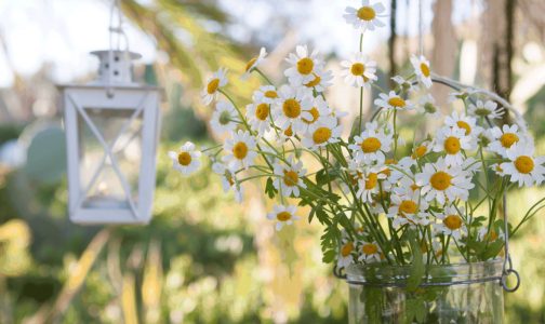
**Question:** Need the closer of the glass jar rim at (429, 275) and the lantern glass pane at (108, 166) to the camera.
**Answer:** glass jar rim

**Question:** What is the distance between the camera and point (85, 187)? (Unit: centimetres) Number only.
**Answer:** 89

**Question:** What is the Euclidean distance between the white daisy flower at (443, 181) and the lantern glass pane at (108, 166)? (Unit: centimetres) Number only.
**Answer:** 37

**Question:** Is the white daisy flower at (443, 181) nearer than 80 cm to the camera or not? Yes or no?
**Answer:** Yes.

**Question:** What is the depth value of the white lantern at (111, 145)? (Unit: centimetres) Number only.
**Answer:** 90

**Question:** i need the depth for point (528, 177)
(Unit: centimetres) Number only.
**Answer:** 64

